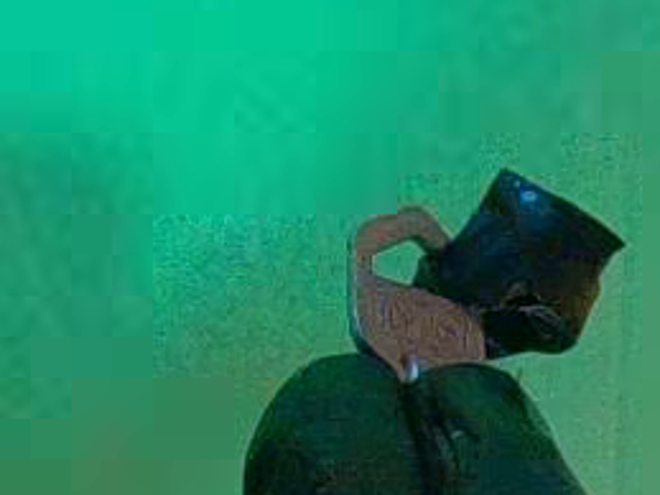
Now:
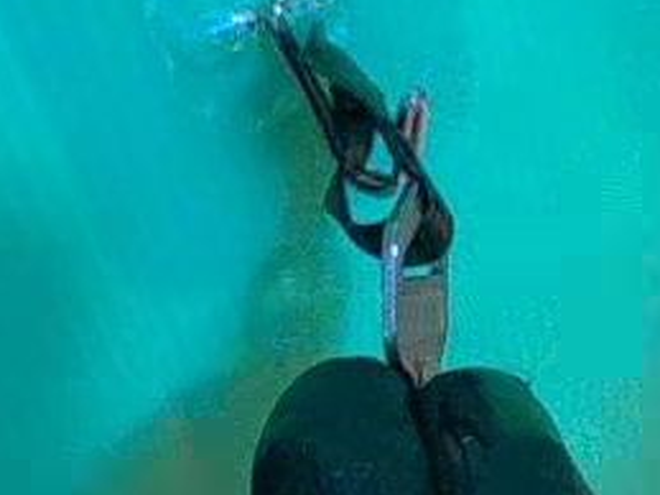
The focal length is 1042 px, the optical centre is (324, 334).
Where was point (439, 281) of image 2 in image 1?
moved
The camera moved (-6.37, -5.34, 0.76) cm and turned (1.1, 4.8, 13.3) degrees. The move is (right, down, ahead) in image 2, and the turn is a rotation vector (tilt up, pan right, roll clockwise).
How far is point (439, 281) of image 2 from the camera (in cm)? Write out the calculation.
Match in image 1: it moved, so can't triangulate
Estimated depth ~ 10.8 cm
